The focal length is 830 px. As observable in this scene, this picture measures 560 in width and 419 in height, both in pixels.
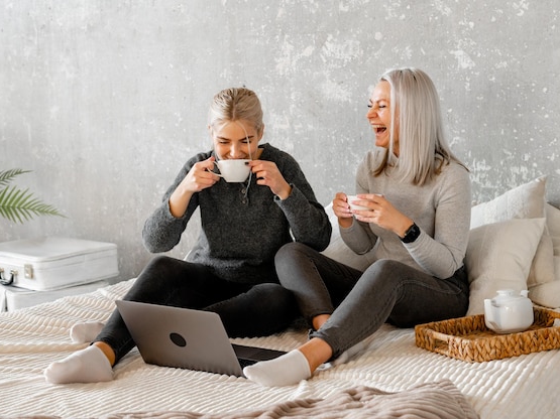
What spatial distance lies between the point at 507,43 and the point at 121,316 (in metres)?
1.51

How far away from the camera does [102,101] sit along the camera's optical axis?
148 inches

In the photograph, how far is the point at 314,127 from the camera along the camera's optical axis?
3140 mm

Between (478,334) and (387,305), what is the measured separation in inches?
10.5

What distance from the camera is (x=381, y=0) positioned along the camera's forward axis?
2.90 metres

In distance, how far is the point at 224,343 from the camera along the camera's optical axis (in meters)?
1.84

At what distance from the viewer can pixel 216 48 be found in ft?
11.1

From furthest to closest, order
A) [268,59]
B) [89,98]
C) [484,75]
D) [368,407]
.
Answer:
[89,98] → [268,59] → [484,75] → [368,407]

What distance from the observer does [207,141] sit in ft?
11.3

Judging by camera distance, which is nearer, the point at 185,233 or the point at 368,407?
the point at 368,407

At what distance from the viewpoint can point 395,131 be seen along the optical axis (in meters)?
2.37

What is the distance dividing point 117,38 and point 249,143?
63.4 inches

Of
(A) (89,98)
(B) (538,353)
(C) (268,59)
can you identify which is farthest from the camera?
(A) (89,98)

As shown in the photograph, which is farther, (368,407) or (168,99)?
(168,99)

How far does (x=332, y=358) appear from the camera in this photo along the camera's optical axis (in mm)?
1910

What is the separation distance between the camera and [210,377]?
1863mm

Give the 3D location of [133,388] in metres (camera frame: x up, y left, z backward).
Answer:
(-0.38, 0.31, -1.77)

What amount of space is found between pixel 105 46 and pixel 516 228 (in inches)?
83.0

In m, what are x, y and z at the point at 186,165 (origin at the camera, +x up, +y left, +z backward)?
(0.13, 0.28, -2.48)

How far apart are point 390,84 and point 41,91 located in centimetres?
217

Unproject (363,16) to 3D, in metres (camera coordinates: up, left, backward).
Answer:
(0.69, -0.30, -2.95)

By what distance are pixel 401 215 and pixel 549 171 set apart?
0.76m

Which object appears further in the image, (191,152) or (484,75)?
(191,152)
